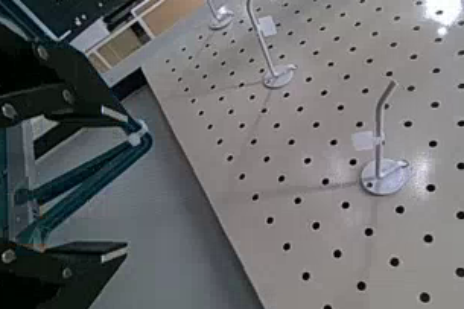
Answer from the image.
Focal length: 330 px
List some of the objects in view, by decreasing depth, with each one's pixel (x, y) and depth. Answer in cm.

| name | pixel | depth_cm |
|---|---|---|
| metal peg hook | [277, 76] | 36.6 |
| metal peg hook | [382, 175] | 26.2 |

